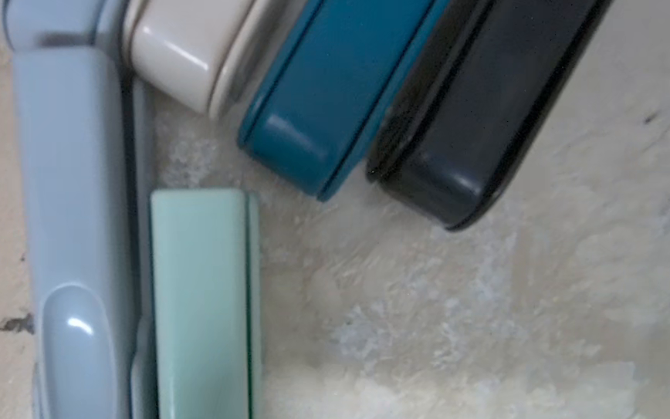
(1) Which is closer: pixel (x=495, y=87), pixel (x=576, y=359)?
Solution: The closer one is pixel (x=495, y=87).
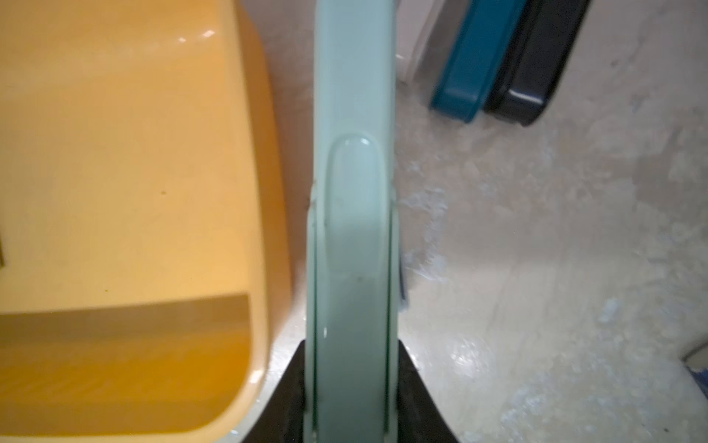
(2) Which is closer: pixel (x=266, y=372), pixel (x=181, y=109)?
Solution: The closer one is pixel (x=266, y=372).
